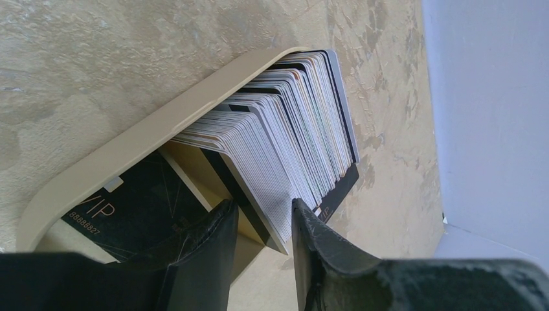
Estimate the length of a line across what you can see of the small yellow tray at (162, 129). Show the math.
Actual size ≈ 15.0 cm
Edges: (16, 233), (272, 48)
Size in the image = √((272 − 16)² + (233 − 48)²) = 316 px
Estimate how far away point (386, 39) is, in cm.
30.2
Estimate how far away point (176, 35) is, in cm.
14.9
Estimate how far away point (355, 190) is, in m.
0.337
